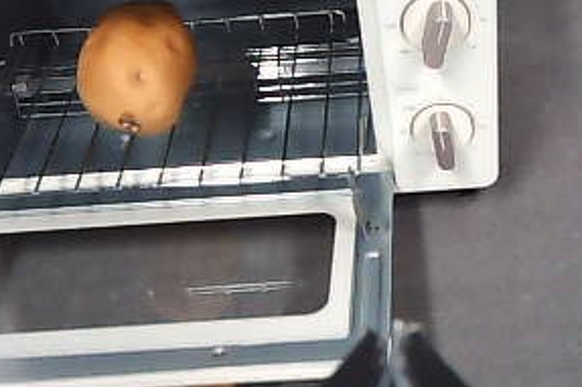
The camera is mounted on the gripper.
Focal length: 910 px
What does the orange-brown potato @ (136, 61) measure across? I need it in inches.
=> about 2.5in
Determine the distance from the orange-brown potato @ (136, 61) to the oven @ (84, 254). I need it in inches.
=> about 5.9in
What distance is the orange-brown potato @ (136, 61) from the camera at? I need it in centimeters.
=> about 51.0cm
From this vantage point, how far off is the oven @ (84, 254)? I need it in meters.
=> about 0.588m
